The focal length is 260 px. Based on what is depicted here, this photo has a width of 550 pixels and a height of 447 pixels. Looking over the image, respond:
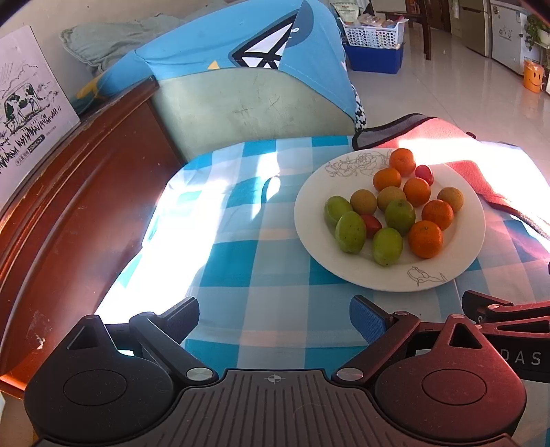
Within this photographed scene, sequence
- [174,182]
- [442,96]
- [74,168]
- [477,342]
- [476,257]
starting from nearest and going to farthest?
[477,342], [476,257], [74,168], [174,182], [442,96]

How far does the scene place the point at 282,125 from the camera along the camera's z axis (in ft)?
1.25

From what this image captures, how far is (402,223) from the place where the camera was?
20.8cm

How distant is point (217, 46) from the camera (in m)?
0.28

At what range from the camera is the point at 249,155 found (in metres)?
0.39

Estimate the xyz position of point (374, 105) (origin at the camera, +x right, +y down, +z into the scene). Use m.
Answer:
(0.481, -0.647, 1.071)

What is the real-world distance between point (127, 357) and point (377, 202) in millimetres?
242

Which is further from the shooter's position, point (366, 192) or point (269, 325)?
point (366, 192)

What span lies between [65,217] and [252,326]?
0.23 meters

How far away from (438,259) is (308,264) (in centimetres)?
12.0

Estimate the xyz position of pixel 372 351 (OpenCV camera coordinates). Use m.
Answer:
(0.029, 0.035, 0.069)

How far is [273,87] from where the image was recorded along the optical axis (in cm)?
33.0

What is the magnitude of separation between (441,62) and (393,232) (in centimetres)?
225.8

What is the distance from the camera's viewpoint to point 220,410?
0.05m

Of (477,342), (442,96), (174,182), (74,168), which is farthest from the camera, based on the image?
(442,96)

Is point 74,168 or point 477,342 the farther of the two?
point 74,168

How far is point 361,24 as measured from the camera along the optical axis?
1.11 m

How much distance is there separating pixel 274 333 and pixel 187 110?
0.37 m

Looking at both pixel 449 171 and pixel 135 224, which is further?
pixel 135 224

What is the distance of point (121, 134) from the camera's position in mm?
290

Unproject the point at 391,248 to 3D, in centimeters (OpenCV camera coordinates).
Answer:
(9.5, 0.9, 19.7)

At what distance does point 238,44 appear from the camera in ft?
0.91

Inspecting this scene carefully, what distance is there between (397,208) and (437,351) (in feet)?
0.56
